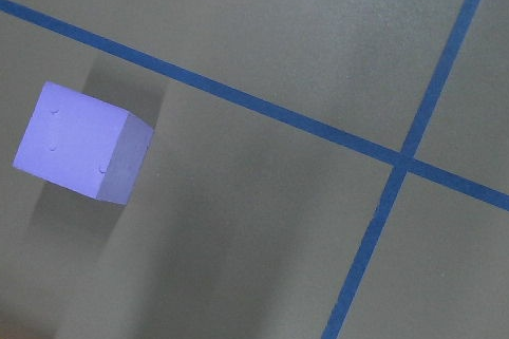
Looking at the picture, what's the actual width of the purple block? A rough figure will do. -> 8cm.
In this picture, how far from the camera is the purple block? A rough figure will do. -> 31cm.
